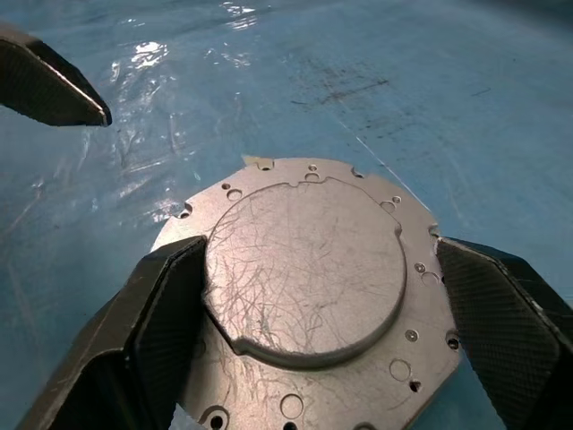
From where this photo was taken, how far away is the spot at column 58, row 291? 0.156 m
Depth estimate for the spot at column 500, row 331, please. 0.072 m
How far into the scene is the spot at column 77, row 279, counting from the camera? 0.160 m
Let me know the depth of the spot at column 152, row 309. 0.066 m
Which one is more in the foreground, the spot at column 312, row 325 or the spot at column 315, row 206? The spot at column 312, row 325
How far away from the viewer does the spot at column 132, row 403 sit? 0.060 m
